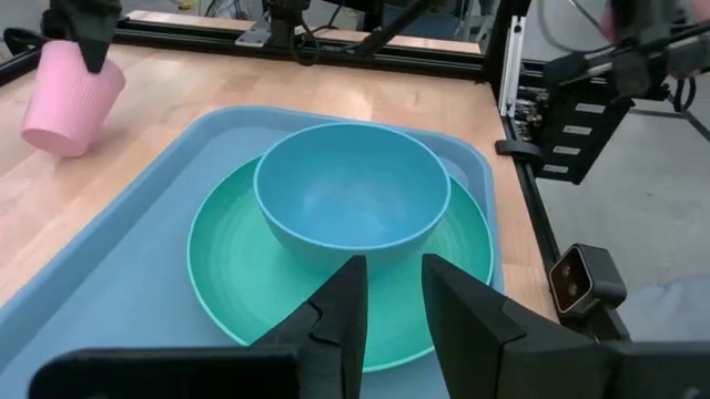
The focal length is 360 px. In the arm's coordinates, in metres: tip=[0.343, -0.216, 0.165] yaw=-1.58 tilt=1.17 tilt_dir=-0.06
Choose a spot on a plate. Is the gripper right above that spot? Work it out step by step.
Plate: pixel (222, 266)
Going straight down, the gripper lands: below the image
Offset right in the image ≈ -0.106 m
Offset up in the image ≈ 0.118 m
Image right, in the arm's axes = (cos(yaw), sin(yaw)) = (cos(-1.58), sin(-1.58)) = (-0.009, -1.000)
Image up, in the arm's axes = (-sin(yaw), cos(yaw)) = (1.000, -0.009)
Move = offset right × image right + offset up × image up = -0.106 × (-0.009, -1.000) + 0.118 × (1.000, -0.009) = (0.119, 0.105) m
Target = tip + move = (0.343, -0.216) + (0.119, 0.105) = (0.462, -0.111) m
Length of the move = √(0.119² + 0.105²) = 0.159 m
Lined up (within 0.02 m)? 0.159 ≥ 0.02, so no
